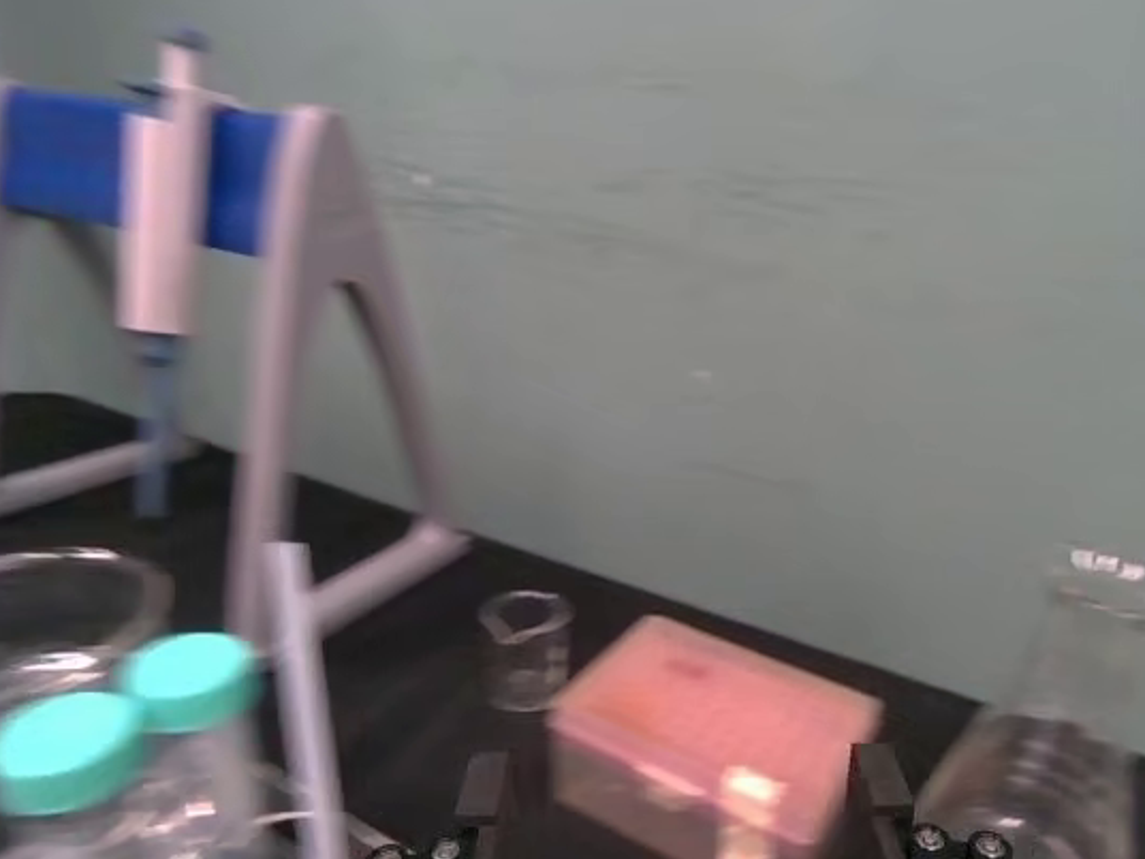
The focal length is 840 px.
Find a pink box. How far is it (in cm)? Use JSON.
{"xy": [699, 746], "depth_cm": 33.7}
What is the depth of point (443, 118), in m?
0.79
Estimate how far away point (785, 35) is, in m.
0.62
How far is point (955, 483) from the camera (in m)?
0.67
